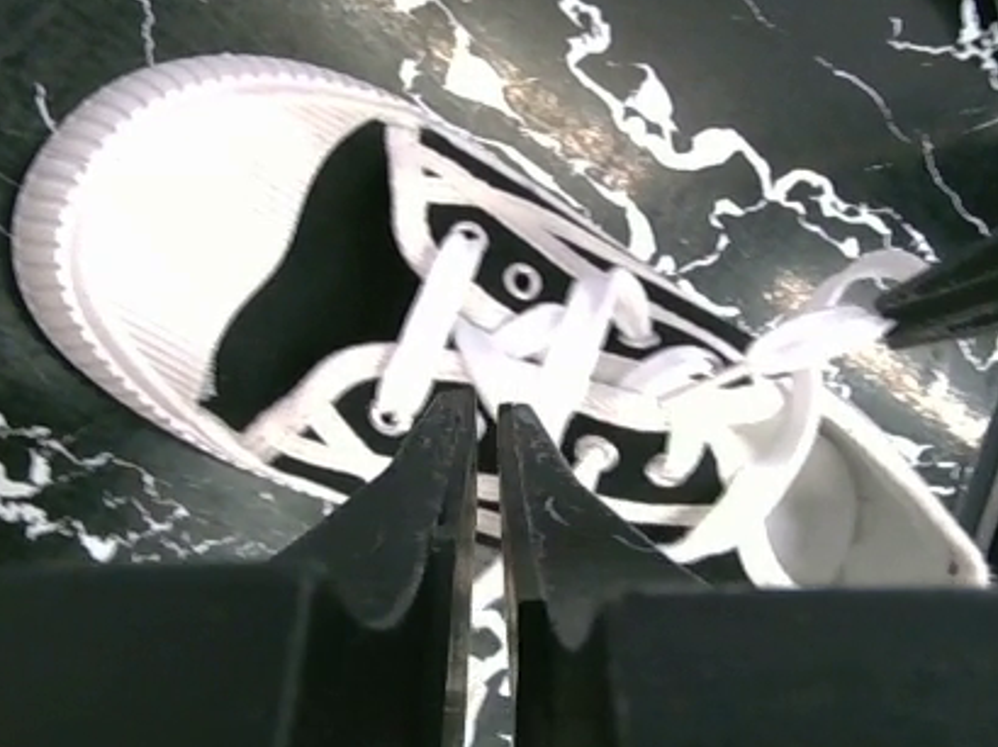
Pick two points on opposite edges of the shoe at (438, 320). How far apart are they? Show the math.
Actual size ≈ 21.8 cm
Edges: (22, 188), (910, 471)
Size in pixels = sqrt((910 - 22)^2 + (471 - 188)^2) = 932 px
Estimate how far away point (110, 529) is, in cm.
22.3
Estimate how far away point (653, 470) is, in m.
0.202
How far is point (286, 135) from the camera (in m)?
0.204
